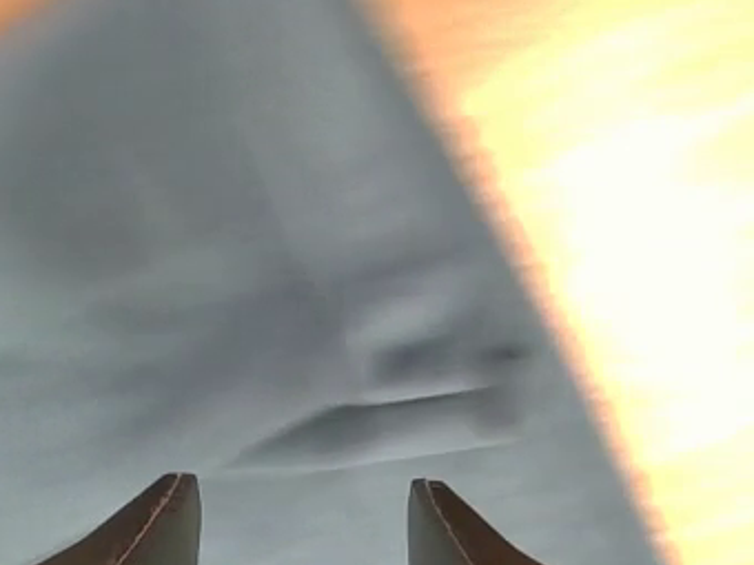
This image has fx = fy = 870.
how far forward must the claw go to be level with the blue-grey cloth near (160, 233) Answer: 6.3 centimetres.
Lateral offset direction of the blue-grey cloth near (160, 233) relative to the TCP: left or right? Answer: Left.
